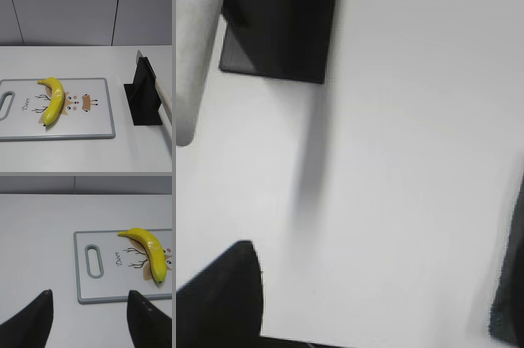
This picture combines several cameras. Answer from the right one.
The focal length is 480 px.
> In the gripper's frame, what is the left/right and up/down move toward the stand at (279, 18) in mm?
left 71, up 34
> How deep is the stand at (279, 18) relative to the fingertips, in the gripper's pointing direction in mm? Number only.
252
